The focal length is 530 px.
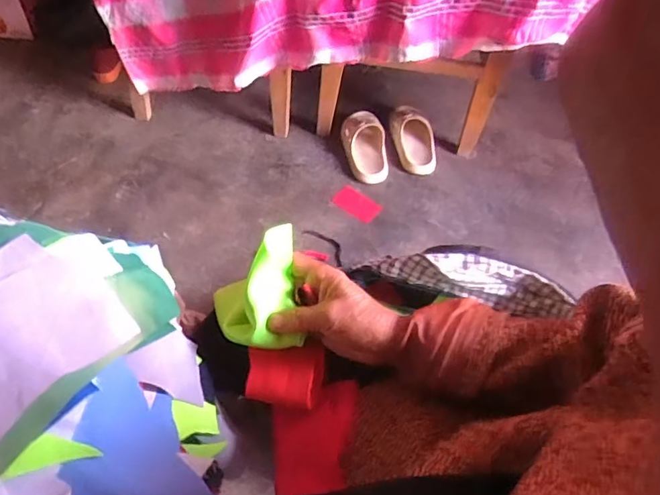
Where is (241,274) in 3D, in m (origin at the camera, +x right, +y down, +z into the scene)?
(-0.177, 0.054, 1.033)

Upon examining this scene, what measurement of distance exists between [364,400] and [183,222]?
0.73 metres

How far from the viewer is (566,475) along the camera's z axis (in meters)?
0.28

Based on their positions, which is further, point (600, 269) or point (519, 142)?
point (519, 142)

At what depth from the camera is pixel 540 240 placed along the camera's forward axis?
114.0 cm

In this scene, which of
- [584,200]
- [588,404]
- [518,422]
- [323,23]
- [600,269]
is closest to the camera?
[588,404]

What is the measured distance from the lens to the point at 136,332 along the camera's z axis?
1.276ft

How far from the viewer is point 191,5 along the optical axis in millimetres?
1013

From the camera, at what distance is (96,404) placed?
33.2 cm

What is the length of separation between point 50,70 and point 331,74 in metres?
0.71

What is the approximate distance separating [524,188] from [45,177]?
1.07 metres

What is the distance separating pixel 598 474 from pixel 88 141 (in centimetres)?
122.7

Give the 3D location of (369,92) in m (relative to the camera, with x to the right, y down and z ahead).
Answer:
(0.106, -0.422, 1.449)

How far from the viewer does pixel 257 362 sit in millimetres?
463

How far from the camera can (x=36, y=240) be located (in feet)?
1.23

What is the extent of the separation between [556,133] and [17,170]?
4.318 feet

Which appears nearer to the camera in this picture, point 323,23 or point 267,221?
point 323,23

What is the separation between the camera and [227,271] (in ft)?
3.38

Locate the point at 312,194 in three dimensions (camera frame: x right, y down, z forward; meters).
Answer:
(-0.041, -0.118, 1.169)

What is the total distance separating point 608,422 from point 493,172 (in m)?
1.02

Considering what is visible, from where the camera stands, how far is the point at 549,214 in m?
1.18

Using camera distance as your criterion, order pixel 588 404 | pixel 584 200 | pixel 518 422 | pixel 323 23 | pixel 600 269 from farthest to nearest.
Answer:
1. pixel 584 200
2. pixel 600 269
3. pixel 323 23
4. pixel 518 422
5. pixel 588 404

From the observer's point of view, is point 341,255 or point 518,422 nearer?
point 518,422
